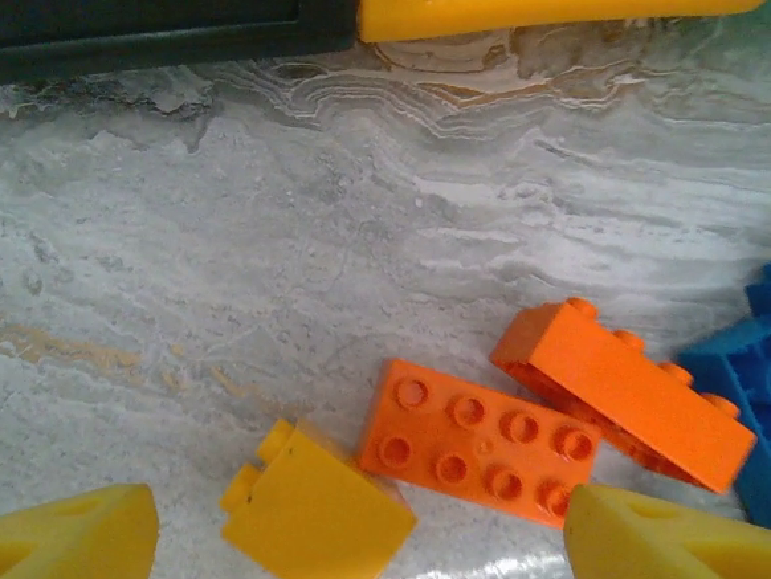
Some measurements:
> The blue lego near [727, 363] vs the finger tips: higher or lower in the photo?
In the photo, the blue lego near [727, 363] appears higher than the finger tips.
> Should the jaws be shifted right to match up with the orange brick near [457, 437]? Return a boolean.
true
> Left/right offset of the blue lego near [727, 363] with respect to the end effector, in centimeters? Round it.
Just about 10 centimeters to the right.
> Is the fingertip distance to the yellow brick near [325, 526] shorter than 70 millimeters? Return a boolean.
true
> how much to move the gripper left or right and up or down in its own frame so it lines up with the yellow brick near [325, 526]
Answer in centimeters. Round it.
You'd move 1 centimeter to the left and 3 centimeters down.
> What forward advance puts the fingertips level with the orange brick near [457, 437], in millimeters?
Approximately 46 millimeters.
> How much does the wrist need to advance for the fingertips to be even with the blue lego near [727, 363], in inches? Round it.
Still 2 inches.
